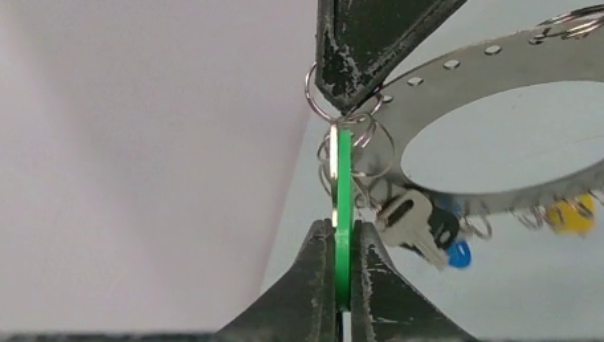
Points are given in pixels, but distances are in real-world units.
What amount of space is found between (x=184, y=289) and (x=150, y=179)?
13.8cm

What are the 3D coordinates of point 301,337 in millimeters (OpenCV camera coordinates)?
(0, 22, 77)

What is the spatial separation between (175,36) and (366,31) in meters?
0.597

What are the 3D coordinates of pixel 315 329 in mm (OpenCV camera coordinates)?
(2, 22, 80)

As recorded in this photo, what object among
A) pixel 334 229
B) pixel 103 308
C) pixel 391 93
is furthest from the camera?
pixel 103 308

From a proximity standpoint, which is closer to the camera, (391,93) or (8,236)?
(391,93)

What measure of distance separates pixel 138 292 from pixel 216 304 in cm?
10.0

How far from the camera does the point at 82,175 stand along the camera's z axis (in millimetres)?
647

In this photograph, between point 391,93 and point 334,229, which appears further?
point 391,93

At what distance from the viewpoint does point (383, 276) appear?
0.104m

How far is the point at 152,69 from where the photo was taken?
0.699 m

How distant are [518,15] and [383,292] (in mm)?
534

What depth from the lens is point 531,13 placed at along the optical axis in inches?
21.35

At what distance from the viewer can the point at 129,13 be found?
27.05 inches

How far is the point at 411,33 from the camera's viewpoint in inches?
6.24

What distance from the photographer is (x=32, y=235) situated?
2.021 feet

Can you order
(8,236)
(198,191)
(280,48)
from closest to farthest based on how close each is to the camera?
1. (8,236)
2. (198,191)
3. (280,48)

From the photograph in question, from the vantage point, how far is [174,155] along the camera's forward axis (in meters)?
0.705

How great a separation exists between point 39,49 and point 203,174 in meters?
0.227

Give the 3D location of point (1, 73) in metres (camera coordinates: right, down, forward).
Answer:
(-0.305, -0.100, 0.609)

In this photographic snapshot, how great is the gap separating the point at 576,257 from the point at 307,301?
15.37 inches

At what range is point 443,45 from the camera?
63.4 cm
